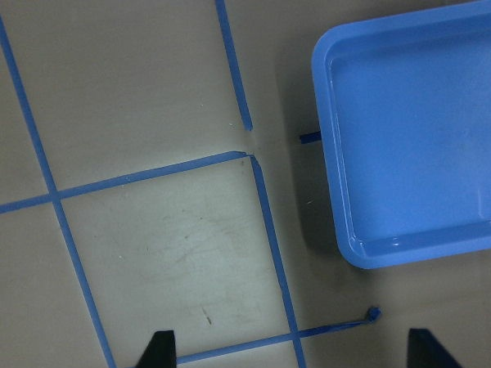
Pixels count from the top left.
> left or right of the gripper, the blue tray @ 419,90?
right
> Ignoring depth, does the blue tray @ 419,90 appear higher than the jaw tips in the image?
yes
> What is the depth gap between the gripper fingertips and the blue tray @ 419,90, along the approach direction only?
~0.284 m
